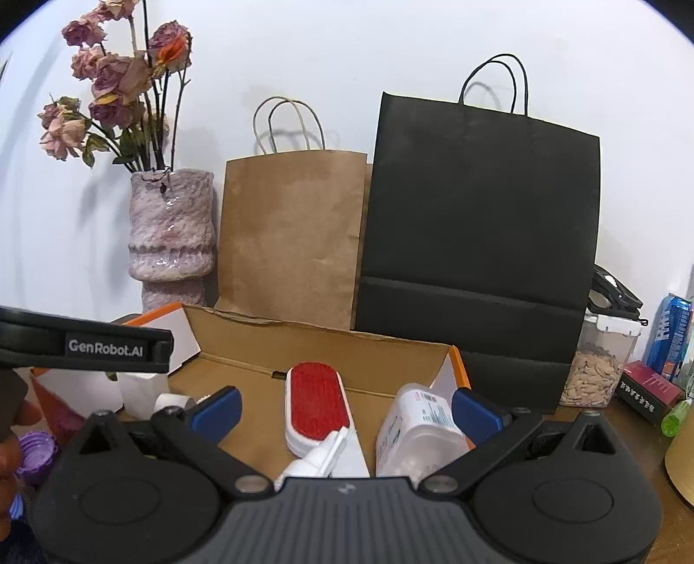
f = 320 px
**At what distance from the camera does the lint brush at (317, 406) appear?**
0.260 m

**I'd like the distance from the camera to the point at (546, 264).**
0.282 m

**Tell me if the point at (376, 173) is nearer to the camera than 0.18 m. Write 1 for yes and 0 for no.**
0

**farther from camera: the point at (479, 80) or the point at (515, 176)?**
The point at (479, 80)

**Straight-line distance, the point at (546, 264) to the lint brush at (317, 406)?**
0.262 m

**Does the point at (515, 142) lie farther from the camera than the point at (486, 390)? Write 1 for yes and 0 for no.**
0

